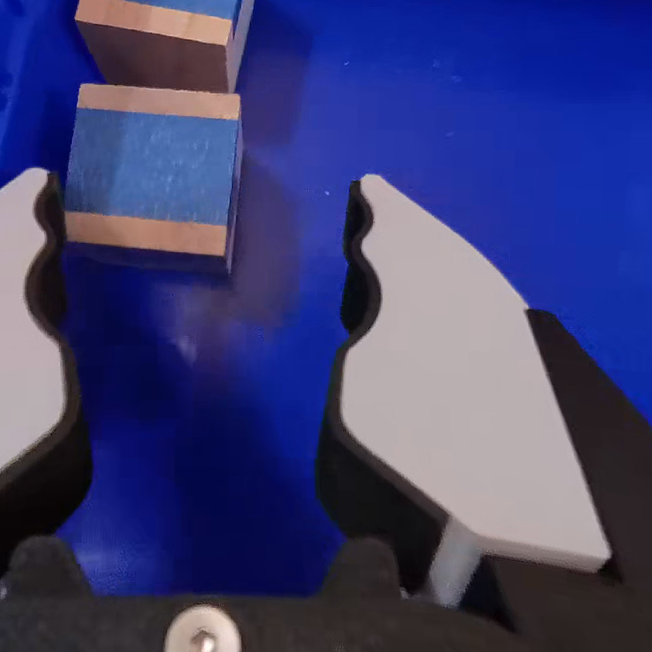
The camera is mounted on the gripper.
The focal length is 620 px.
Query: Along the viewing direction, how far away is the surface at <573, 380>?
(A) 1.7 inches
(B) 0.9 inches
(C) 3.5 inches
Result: C
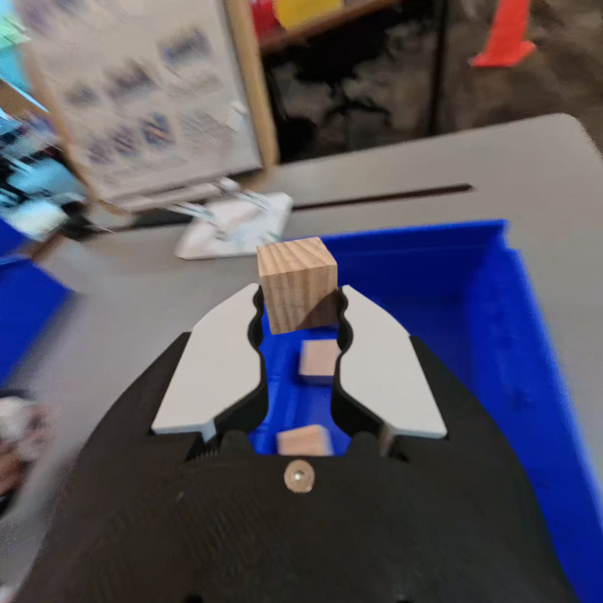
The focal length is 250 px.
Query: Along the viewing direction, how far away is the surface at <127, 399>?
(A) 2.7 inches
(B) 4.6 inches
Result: A
